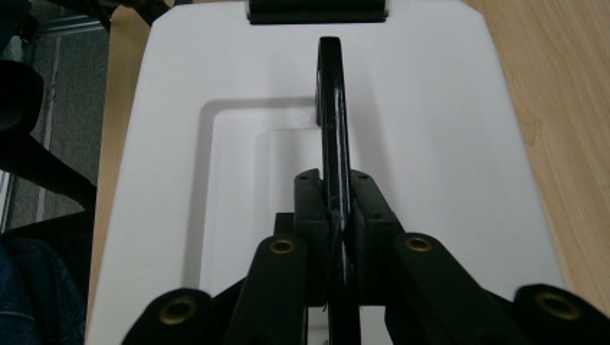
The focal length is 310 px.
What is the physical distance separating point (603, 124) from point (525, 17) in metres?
0.13

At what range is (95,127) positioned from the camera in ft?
3.57

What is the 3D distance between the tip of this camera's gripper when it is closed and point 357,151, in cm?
3.4

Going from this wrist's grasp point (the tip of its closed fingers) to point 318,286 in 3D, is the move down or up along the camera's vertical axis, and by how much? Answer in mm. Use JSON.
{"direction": "down", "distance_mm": 21}

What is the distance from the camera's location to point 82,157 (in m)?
1.06

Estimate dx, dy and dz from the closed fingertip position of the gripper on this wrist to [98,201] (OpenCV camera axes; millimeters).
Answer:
(-211, 23, 193)

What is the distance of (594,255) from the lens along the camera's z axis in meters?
0.25

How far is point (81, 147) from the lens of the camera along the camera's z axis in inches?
42.25

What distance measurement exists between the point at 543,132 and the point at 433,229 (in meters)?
0.25

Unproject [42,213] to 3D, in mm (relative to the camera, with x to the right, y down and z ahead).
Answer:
(-902, 142, 1068)

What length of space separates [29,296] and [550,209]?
477 mm

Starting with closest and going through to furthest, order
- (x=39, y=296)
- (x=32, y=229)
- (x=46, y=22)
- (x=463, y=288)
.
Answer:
(x=463, y=288), (x=39, y=296), (x=32, y=229), (x=46, y=22)

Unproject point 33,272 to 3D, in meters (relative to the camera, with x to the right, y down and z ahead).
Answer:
(-0.272, 0.101, 0.312)

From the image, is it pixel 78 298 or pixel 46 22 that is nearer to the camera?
pixel 78 298

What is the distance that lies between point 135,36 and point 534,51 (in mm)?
429

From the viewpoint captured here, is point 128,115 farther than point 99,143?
No

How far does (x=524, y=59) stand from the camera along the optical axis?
309 mm

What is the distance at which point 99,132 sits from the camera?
1.08 metres

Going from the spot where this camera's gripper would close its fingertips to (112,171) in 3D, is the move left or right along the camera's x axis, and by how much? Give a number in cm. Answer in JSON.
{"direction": "left", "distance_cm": 20.2}

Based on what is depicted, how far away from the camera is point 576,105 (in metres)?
0.29

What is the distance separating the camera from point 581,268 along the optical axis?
252 millimetres

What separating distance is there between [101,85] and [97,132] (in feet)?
0.62

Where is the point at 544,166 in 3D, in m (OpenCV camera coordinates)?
(0.215, -0.006, 0.278)

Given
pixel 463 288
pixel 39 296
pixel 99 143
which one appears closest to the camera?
pixel 463 288

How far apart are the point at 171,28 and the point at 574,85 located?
0.35 m

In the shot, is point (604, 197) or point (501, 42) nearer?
point (604, 197)

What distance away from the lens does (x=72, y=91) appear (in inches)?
45.10
